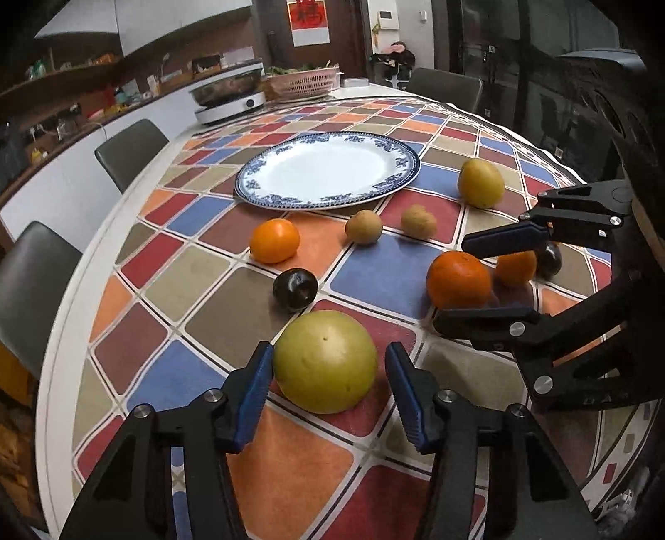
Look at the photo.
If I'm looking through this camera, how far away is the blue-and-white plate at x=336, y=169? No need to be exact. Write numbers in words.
twenty-eight centimetres

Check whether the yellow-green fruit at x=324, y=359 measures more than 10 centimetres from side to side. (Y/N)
N

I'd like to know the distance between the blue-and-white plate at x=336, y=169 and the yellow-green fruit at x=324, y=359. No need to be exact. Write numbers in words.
twenty-four centimetres

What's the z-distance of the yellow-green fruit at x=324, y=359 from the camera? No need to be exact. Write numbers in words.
ten centimetres

